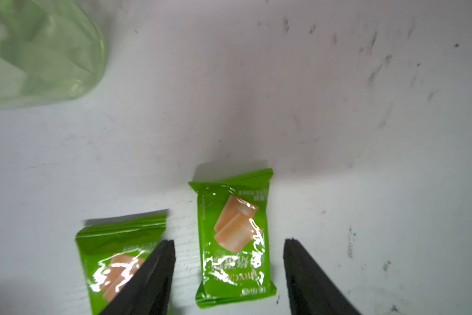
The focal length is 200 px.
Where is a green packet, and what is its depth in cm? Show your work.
Position in the image: (233, 225)
Edge pixels: (199, 240), (268, 236)
Span in the image = √((268 − 199)² + (240 − 236)²) = 69 px
Actual span ≈ 4.2 cm
Depth = focal length × actual span ÷ span in the image = 200 × 4.2 ÷ 69 = 12.2 cm
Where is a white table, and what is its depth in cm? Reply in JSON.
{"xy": [341, 116], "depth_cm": 13.3}
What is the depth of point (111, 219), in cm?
12.8
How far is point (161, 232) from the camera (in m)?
0.122
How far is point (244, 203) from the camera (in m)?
0.118
